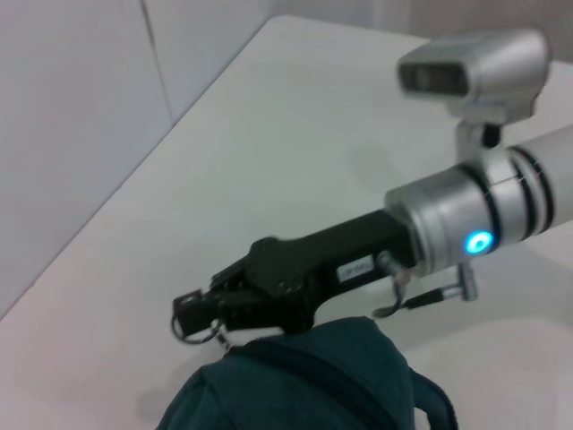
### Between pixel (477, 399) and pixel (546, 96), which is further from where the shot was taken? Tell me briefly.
Pixel (546, 96), I'd say.

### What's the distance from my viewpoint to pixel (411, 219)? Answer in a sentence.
That's 32.4 cm.

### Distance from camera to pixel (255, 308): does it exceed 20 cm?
yes

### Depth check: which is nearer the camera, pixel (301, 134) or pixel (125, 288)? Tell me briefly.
Should be pixel (125, 288).

